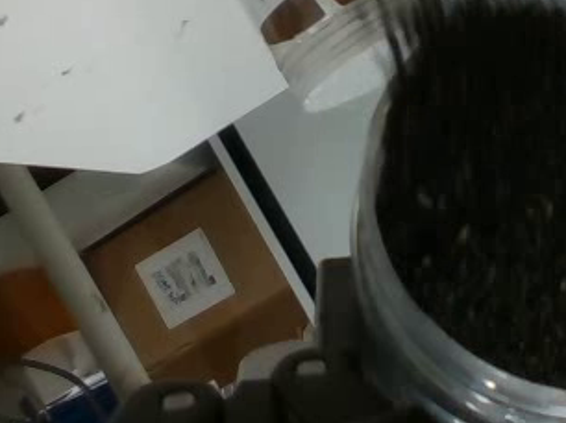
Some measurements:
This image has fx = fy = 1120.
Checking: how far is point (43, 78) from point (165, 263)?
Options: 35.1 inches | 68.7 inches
35.1 inches
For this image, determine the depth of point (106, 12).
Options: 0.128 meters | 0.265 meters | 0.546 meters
0.546 meters
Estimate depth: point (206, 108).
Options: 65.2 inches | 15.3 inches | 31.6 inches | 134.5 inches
31.6 inches
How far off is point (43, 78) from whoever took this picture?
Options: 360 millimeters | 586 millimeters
586 millimeters
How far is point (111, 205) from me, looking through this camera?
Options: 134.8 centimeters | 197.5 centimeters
134.8 centimeters
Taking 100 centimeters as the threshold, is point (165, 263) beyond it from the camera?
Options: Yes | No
Yes
